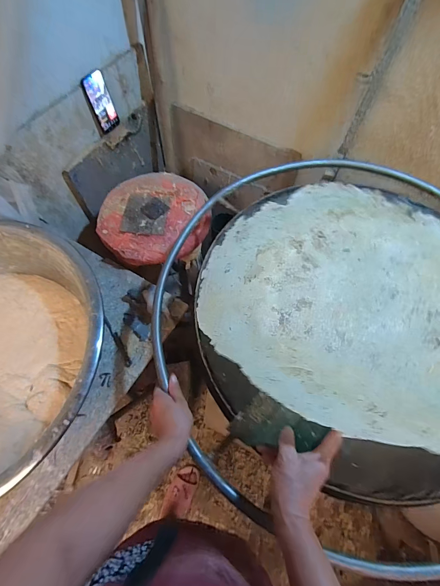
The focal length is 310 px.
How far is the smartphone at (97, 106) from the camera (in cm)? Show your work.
Edges: (89, 73), (111, 131)
Real span parallel to the image plane: about 18.7 cm
Span in pixels = sqrt((111 - 89)^2 + (131 - 73)^2) = 62 px
Distance = focal length * real span / span in pixels = 310 * 18.7 / 62 = 93.5 cm
